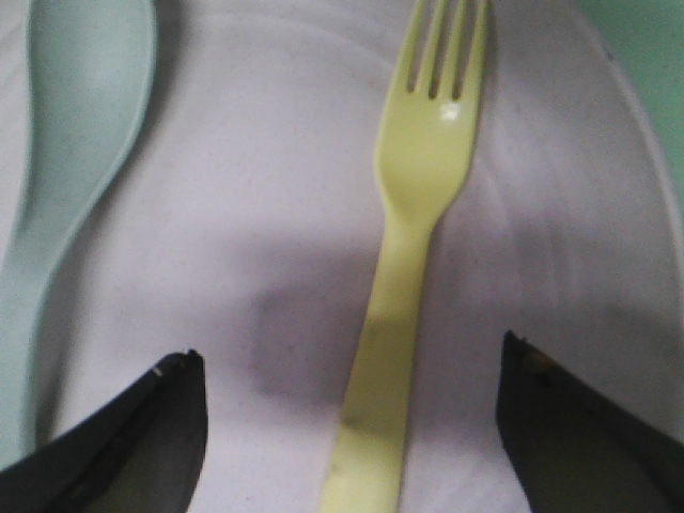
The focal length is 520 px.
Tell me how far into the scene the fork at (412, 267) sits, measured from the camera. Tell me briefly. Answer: The fork at (412, 267) appears at a camera distance of 0.139 m.
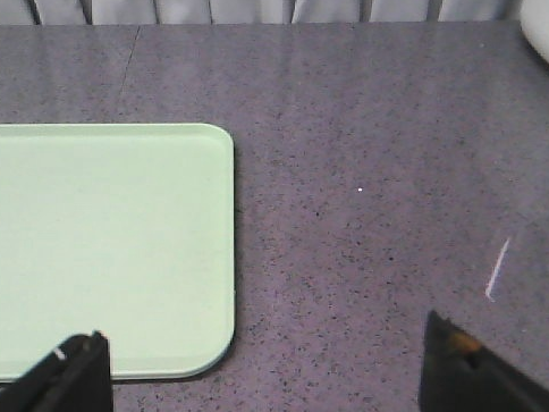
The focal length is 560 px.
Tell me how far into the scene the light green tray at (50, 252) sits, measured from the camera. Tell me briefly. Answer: The light green tray at (50, 252) appears at a camera distance of 0.408 m.
